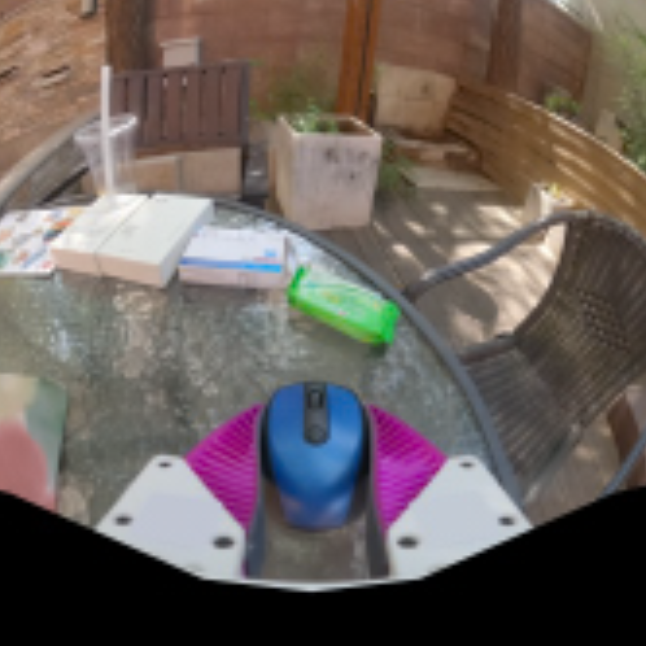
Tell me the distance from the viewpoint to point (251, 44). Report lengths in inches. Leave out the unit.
84.9
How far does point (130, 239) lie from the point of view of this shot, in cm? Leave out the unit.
28.4
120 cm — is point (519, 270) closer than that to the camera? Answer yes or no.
No.
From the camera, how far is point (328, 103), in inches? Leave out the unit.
107.9
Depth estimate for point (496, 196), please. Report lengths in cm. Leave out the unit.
232.1
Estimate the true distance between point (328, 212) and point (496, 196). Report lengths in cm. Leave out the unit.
159.5
